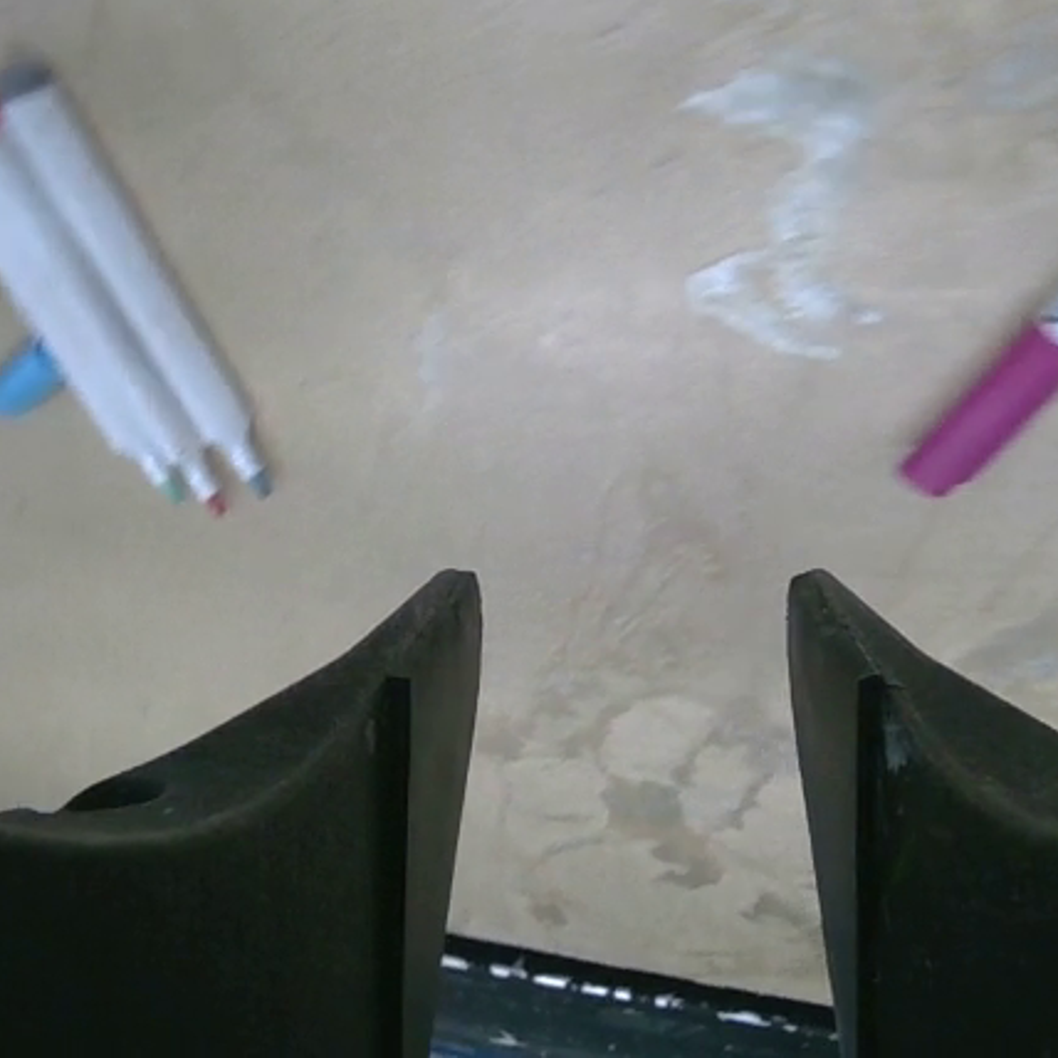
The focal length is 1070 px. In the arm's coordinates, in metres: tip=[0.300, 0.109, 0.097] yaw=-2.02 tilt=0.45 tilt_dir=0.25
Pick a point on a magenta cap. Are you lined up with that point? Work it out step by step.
Magenta cap: at (1029, 372)
Spot straight below the gripper: (763, 346)
Gap right in the picture: about 0.051 m
Gap up in the picture: about 0.005 m (measured parallel to the ground, though from here the point appears below the landing spot)
Picture right, in the arm's axes = (cos(yaw), sin(yaw)) = (cos(-2.02), sin(-2.02)) = (-0.434, -0.901)
Picture up, in the arm's axes = (-sin(yaw), cos(yaw)) = (0.901, -0.434)
Move = gap right * picture right + gap up * picture up = 0.051 * (-0.434, -0.901) + 0.005 * (0.901, -0.434) = (-0.018, -0.048) m
Goal = tip + move = (0.300, 0.109) + (-0.018, -0.048) = (0.282, 0.061) m
Distance to move = sqrt((-0.018)^2 + (-0.048)^2) = 0.051 m
Lined up (within 0.02 m)? 0.051 >= 0.02, so no
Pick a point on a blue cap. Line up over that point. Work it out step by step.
Blue cap: at (25, 384)
Spot straight below the gripper: (763, 346)
Gap right in the picture: about -0.191 m
Gap up in the picture: about -0.032 m
Picture right, in the arm's axes = (cos(yaw), sin(yaw)) = (cos(-2.02), sin(-2.02)) = (-0.434, -0.901)
Picture up, in the arm's axes = (-sin(yaw), cos(yaw)) = (0.901, -0.434)
Move = gap right * picture right + gap up * picture up = -0.191 * (-0.434, -0.901) + (-0.032) * (0.901, -0.434) = (0.054, 0.186) m
Goal = tip + move = (0.300, 0.109) + (0.054, 0.186) = (0.354, 0.295) m
Distance to move = sqrt(0.054^2 + 0.186^2) = 0.194 m
Lined up to begin with (within 0.02 m)? 0.194 >= 0.02, so no
